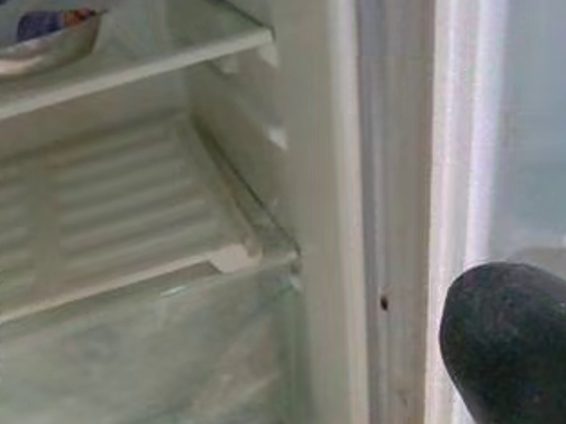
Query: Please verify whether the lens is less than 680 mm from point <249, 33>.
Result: yes
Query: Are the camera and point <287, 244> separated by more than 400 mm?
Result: yes
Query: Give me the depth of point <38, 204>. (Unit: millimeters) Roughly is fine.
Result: about 636 mm
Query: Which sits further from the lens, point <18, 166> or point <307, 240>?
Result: point <18, 166>
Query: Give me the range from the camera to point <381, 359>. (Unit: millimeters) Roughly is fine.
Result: about 513 mm
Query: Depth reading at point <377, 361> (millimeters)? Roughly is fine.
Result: about 516 mm
